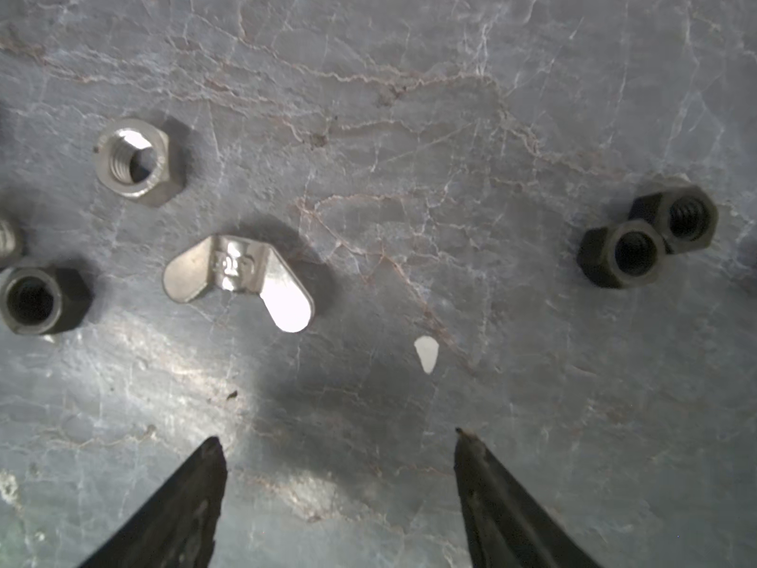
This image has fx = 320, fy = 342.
A stop to keep the silver nut near <138, 158> from being dragged toward the gripper should go on which side of the silver nut near <138, 158>, right or left, in the camera's view?
(A) right
(B) left
(A) right
Between the black nut near <43, 297> and the image centre, which has the larger pixel x-coordinate, the object or the centre?
(A) the object
(B) the centre
(B) the centre
Picture a shutter sliding up over the image from the bottom. Which gets covered first: the black nut near <43, 297> or the silver nut near <138, 158>?
(A) the black nut
(B) the silver nut
(A) the black nut
Scanning upward from the bottom edge of the image, which of the silver nut near <138, 158> or the black nut near <43, 297> do you hit first?
(A) the black nut
(B) the silver nut
(A) the black nut
